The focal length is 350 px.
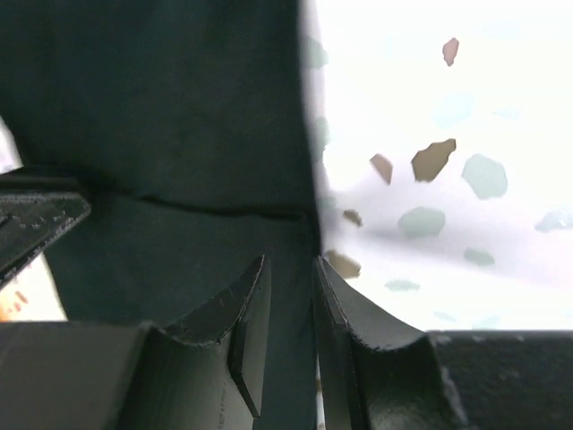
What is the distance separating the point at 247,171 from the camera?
176mm

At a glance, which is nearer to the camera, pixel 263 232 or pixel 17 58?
pixel 263 232

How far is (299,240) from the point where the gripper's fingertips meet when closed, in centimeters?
2.9

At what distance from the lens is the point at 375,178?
0.495ft

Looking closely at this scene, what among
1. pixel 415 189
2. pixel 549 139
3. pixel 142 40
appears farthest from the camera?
pixel 142 40

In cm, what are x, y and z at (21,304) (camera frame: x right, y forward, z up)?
(-32.6, 41.6, -10.0)

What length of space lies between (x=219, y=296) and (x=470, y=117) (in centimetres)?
10.6

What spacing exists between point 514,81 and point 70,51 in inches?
8.71

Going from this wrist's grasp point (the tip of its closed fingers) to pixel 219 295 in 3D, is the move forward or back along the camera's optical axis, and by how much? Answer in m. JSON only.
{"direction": "back", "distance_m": 0.051}

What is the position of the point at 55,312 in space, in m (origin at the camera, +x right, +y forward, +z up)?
(-0.259, 0.379, -0.100)

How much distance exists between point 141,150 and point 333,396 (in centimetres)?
17.2

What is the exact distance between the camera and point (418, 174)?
14.2cm

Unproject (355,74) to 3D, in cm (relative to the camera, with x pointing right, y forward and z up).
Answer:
(2.4, 13.6, 5.7)

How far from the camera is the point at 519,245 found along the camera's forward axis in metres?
0.136

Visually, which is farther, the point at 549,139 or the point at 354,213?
the point at 354,213

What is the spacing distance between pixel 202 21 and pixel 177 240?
4.86 inches

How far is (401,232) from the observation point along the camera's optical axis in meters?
0.156

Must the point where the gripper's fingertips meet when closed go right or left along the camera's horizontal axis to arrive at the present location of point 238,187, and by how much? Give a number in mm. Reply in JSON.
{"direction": "left", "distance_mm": 27}

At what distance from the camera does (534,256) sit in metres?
0.136

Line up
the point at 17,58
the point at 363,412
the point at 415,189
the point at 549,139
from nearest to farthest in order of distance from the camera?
1. the point at 363,412
2. the point at 549,139
3. the point at 415,189
4. the point at 17,58

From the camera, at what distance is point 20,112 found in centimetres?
24.0

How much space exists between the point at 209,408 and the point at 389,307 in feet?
0.434

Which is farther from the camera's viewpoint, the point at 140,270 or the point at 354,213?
the point at 140,270

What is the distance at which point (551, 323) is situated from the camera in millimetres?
144

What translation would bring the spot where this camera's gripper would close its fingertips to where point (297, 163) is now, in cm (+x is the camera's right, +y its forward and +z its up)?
(0.3, 1.4, 4.4)

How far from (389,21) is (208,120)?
0.093 meters

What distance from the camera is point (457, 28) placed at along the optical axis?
11.6 centimetres
